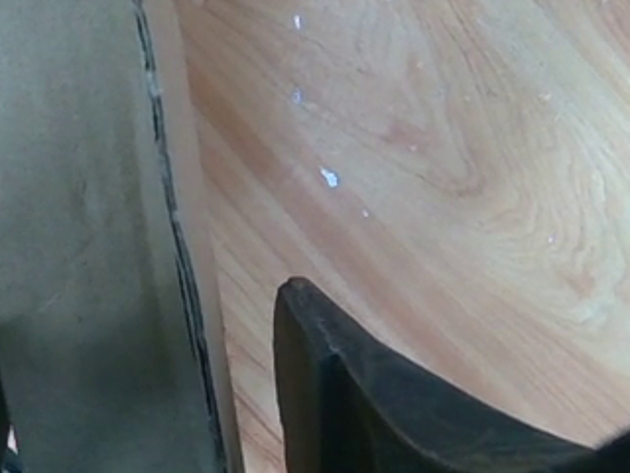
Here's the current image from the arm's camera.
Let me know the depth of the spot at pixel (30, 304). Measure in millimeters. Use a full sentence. From the lens, the spot at pixel (30, 304) is about 112 millimeters away.
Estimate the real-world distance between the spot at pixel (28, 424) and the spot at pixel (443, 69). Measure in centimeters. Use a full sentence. The spot at pixel (28, 424) and the spot at pixel (443, 69) are 16.5 centimeters apart.
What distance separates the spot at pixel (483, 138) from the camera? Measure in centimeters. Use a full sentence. The distance between the lens and the spot at pixel (483, 138) is 25.3 centimeters.
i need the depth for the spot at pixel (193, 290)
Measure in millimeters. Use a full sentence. The spot at pixel (193, 290) sits 116 millimeters from the camera.
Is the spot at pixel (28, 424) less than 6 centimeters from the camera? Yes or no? no
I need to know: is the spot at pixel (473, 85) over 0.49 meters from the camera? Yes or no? no
